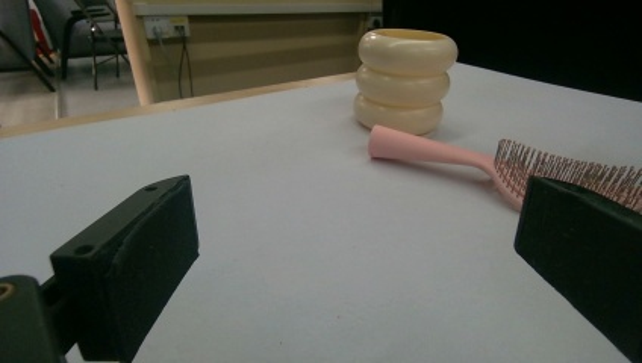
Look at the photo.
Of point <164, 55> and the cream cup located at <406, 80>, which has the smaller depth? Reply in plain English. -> Between point <164, 55> and the cream cup located at <406, 80>, the one that comes first in depth is the cream cup located at <406, 80>.
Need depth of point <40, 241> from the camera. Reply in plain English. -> Point <40, 241> sits 205 mm from the camera.
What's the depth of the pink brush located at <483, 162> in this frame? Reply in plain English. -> The pink brush located at <483, 162> has a depth from the camera of 273 mm.
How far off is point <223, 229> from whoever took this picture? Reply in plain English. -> The camera sees point <223, 229> at a depth of 222 mm.
